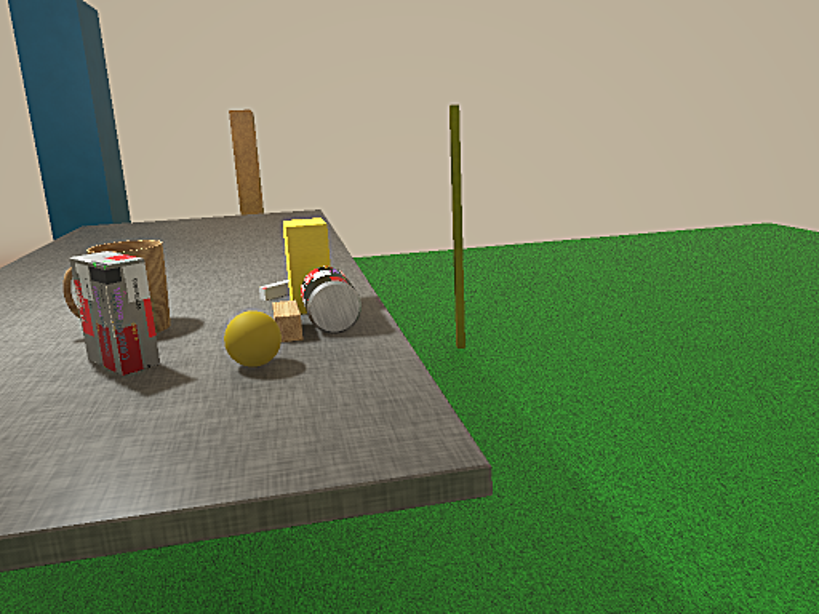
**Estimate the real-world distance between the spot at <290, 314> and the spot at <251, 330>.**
12 centimeters

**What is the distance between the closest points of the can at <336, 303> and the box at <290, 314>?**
1 centimeter

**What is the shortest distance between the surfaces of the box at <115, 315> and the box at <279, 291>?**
27 centimeters

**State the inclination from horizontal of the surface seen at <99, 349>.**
90°

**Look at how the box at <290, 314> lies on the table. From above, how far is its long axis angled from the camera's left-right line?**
76°

